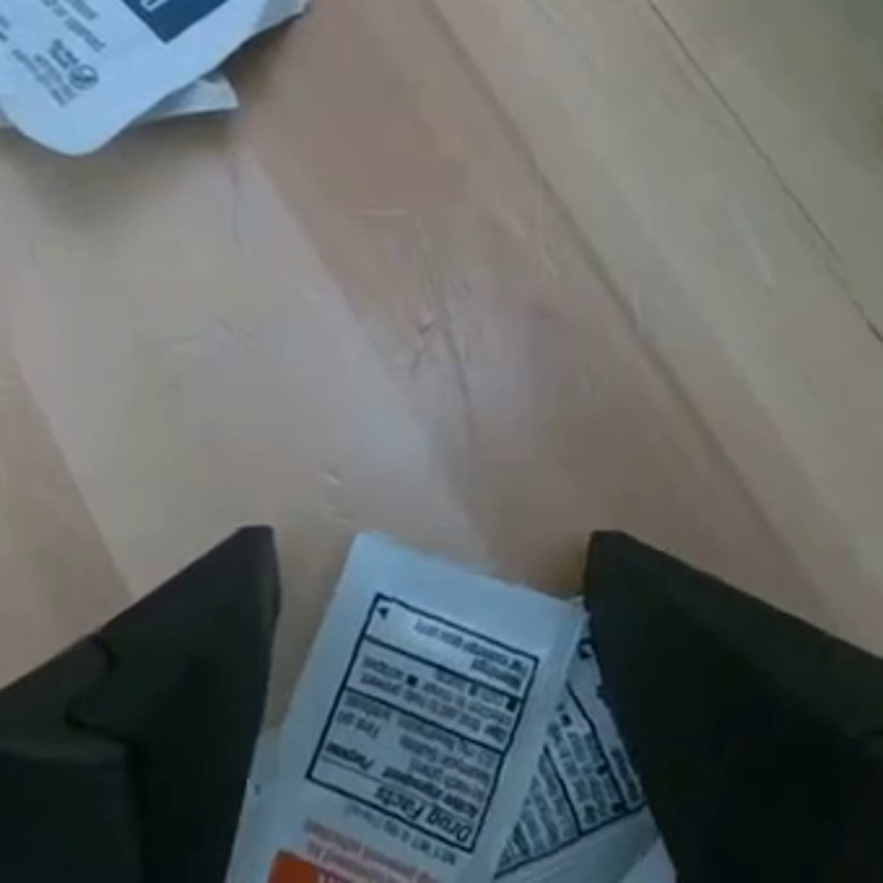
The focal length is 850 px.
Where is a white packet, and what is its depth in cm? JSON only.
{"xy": [429, 692], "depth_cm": 11.0}
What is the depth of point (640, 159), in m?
0.125
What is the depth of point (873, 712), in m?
0.062
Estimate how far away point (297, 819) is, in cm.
10.6
